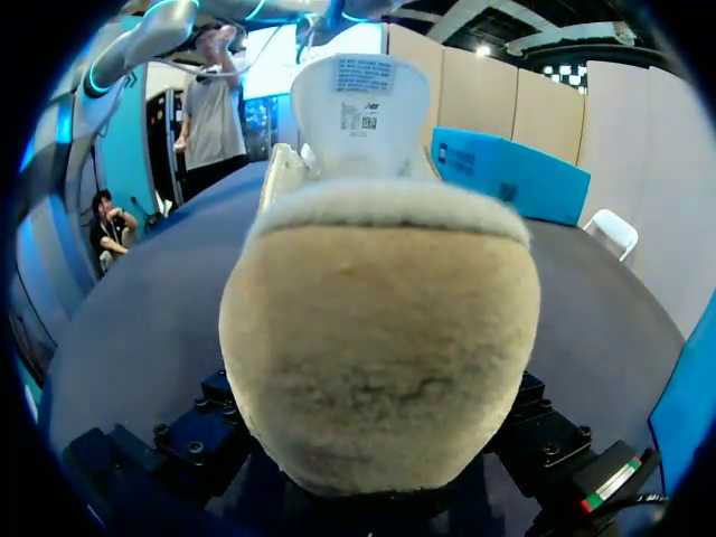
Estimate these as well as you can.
| depth of point [537, 344] | 15.0 cm |
| straight-line distance point [275, 298] to point [207, 356] | 13.6 cm |
| distance from camera to point [207, 356] | 12.8 cm |
| depth at point [171, 303] | 16.2 cm |
| viewer distance to point [247, 135] | 162.3 cm |
| measured distance point [247, 135] to point [460, 172] | 203.5 cm |
